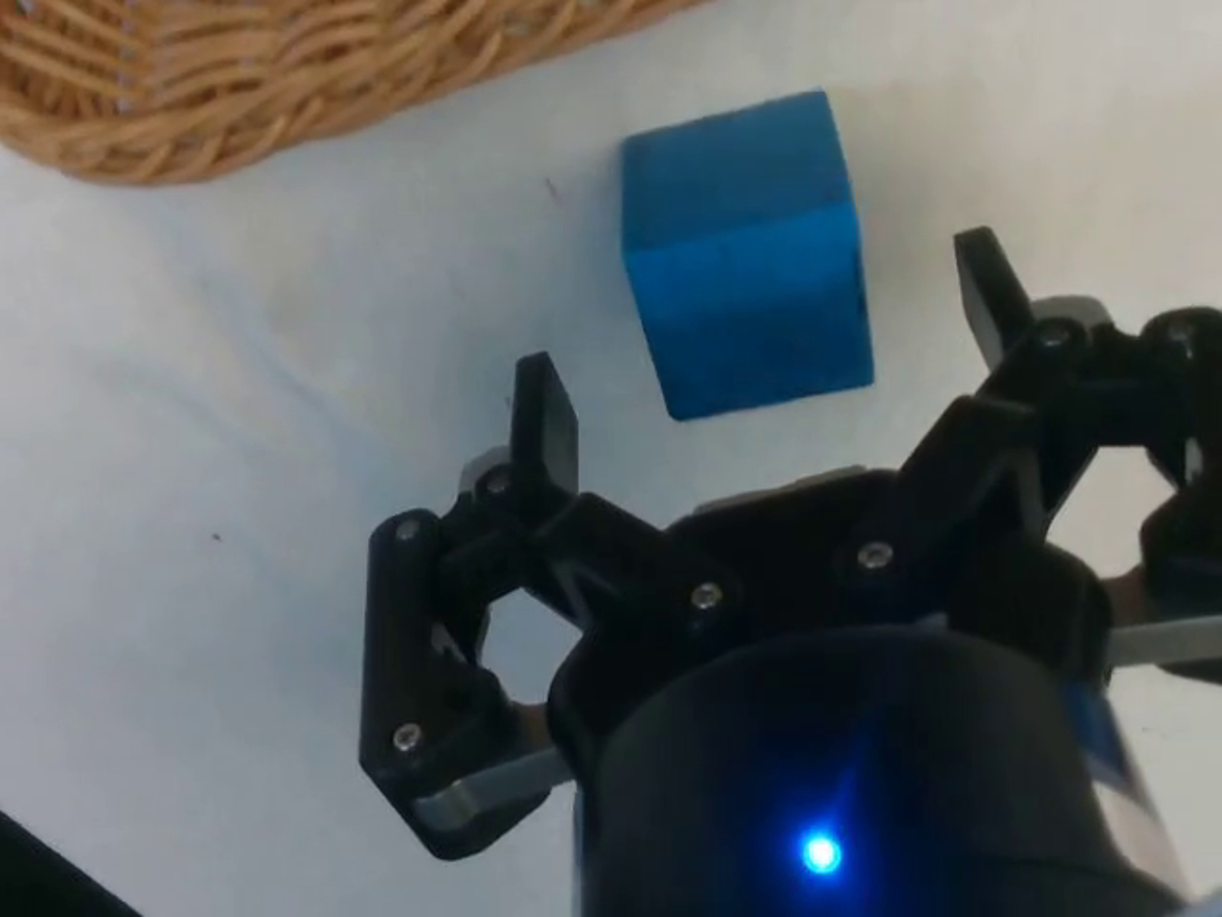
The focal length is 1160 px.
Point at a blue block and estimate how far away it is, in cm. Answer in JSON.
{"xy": [739, 214], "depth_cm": 23.9}
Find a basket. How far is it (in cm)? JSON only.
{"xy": [121, 90], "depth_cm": 21.6}
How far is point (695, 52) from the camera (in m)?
0.26
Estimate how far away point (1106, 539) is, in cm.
37.4
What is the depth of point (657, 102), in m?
0.27
